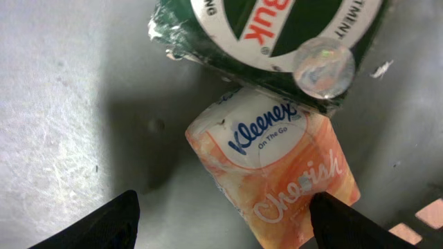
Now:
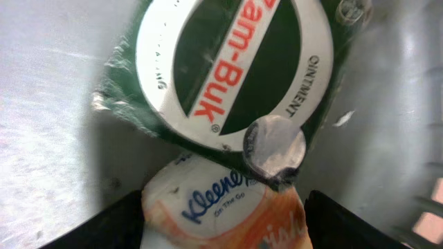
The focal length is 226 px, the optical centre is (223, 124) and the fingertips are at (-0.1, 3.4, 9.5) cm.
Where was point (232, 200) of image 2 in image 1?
[275, 133]
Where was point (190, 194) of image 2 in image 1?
[235, 125]
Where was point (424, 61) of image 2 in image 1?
out of view
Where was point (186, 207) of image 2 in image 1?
[232, 137]
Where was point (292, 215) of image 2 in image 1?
[331, 153]
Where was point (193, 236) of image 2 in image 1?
[239, 166]
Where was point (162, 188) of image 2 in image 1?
[208, 122]
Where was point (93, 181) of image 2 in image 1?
[141, 122]
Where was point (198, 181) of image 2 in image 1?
[243, 114]
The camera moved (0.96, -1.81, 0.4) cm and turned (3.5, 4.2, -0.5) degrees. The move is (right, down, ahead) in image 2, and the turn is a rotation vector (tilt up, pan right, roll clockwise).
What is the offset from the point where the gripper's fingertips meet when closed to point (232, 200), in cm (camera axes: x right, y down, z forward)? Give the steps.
In image 1: (275, 133)
Lens distortion: small
Corrected for the turn = (275, 133) rotated by (-3.5, -4.2, 0.5) degrees = (258, 147)
Shift in y = 147 - 200 = -53 px
Pixels from centre = 147 - 124 = 23 px
Depth = (focal length · move down - pixels from centre · move ahead) / shift = (226 · (-1.81) - 23 · 0.4) / (-53) = (-409.06 - 9.2) / (-53) = -418.26 / (-53) = 7.9 cm
Right of the camera = (x - centre x) · depth / focal length = (232 - 223) · 7.9 / 226 = 0.3 cm
Down from the camera = (y - centre y) · depth / focal length = (200 - 124) · 7.9 / 226 = 2.7 cm
From the fingertips = (right, down, depth) - fingertips = (0.3, 2.7, 7.9) - (-0.1, 3.4, 9.5) = (0.4, -0.7, -1.6) cm
Is that point where the fingertips would close? maybe
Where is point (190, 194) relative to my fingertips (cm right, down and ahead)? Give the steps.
In image 1: (235, 125)
Lens distortion: small
Corrected for the turn = (235, 125) rotated by (-3.5, -4.2, 0.5) degrees = (218, 139)
Shift in y = 139 - 194 = -55 px
Pixels from centre = 139 - 124 = 15 px
Depth = (focal length · move down - pixels from centre · move ahead) / shift = (226 · (-1.81) - 15 · 0.4) / (-55) = (-409.06 - 6) / (-55) = -415.06 / (-55) = 7.5 cm
Right of the camera = (x - centre x) · depth / focal length = (190 - 223) · 7.5 / 226 = -1.1 cm
Down from the camera = (y - centre y) · depth / focal length = (194 - 124) · 7.5 / 226 = 2.3 cm
From the fingertips = (right, down, depth) - fingertips = (-1.1, 2.3, 7.5) - (-0.1, 3.4, 9.5) = (-1.0, -1.1, -2.0) cm
Is that point where the fingertips would close? maybe
